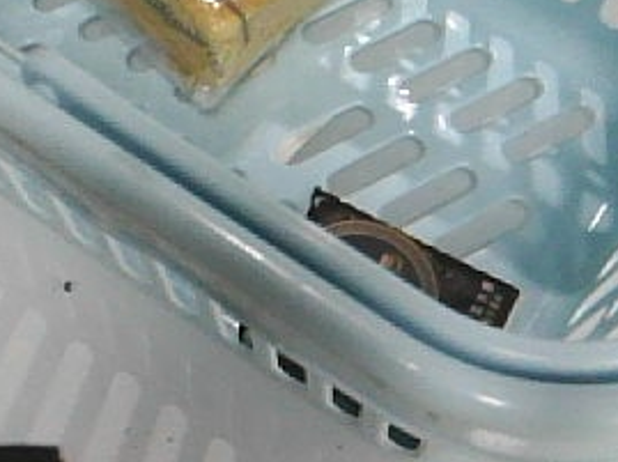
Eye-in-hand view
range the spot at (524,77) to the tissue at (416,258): 10.1 centimetres
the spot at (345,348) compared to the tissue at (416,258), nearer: The spot at (345,348)
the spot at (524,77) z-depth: 42.0 centimetres
